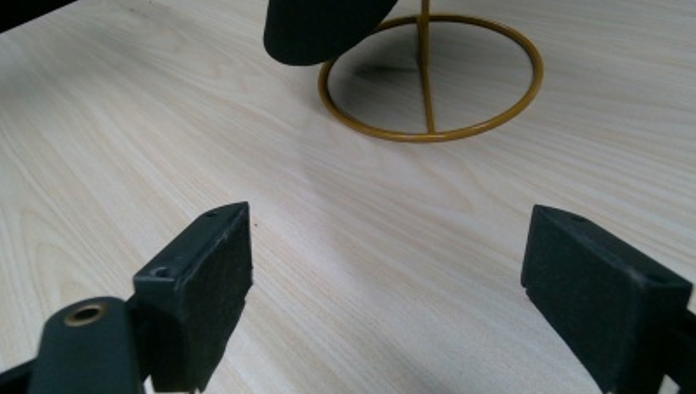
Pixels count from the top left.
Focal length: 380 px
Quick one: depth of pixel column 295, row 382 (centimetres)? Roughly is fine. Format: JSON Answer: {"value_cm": 15}
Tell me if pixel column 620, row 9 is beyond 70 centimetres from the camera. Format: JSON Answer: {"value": false}
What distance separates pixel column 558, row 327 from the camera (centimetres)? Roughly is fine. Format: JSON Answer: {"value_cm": 9}
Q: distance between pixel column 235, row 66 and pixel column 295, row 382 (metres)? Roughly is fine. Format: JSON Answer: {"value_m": 0.27}
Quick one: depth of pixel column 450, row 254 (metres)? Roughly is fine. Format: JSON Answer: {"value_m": 0.18}
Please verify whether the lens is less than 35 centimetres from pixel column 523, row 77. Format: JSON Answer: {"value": true}
